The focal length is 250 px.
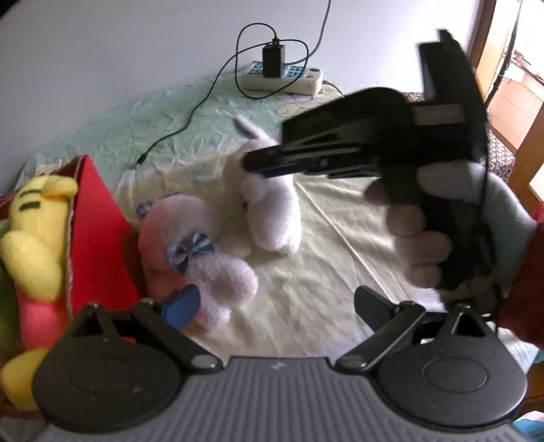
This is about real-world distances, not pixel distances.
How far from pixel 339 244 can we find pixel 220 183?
0.531 feet

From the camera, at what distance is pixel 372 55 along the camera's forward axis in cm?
62.6

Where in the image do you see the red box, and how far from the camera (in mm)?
[99,218], 161 mm

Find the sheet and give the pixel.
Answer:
(323, 279)

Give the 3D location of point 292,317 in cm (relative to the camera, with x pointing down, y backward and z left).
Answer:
(8.2, -21.5, -1.1)

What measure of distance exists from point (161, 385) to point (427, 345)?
0.245 feet

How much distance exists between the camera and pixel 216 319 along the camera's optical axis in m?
0.195

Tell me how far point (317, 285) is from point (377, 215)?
117mm

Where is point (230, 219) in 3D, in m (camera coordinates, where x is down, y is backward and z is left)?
(-0.007, -0.275, 0.055)

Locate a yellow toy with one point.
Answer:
(37, 231)

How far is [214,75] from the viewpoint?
1.676ft

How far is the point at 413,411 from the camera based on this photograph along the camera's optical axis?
3.7 cm

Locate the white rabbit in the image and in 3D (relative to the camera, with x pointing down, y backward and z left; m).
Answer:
[272,211], at (-0.012, -0.218, 0.007)

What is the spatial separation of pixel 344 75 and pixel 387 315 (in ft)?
2.512

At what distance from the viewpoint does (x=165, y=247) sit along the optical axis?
19.0 cm

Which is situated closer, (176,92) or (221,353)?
(221,353)

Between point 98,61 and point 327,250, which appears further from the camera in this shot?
point 98,61

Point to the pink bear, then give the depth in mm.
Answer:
(197, 252), 199 mm

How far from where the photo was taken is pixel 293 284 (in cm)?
23.3

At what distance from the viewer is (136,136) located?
379mm

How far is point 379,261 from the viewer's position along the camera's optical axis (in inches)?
9.80

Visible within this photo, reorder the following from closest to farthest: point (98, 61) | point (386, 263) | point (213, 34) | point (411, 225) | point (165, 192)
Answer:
point (411, 225) < point (386, 263) < point (165, 192) < point (98, 61) < point (213, 34)
